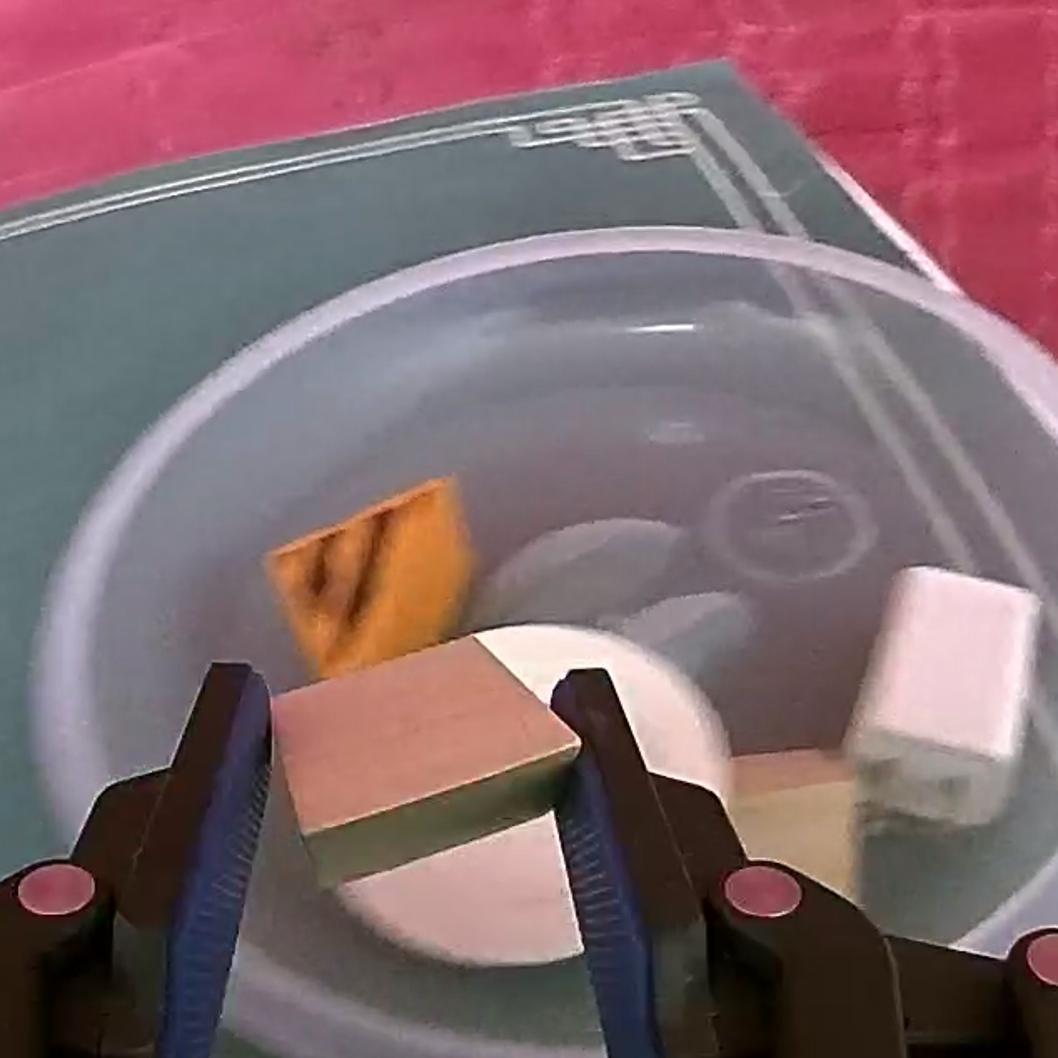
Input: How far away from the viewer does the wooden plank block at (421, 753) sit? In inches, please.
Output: The depth is 4.3 in.
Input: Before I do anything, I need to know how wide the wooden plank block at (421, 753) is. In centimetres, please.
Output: Approximately 3.0 cm.
